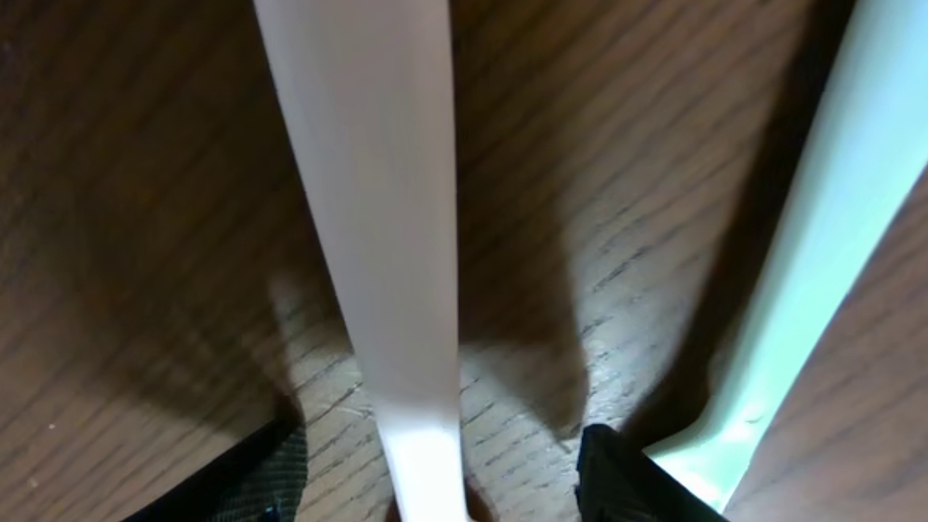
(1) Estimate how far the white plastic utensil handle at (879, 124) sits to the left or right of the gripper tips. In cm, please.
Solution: right: 5.9 centimeters
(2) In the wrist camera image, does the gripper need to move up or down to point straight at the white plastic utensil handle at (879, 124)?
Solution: up
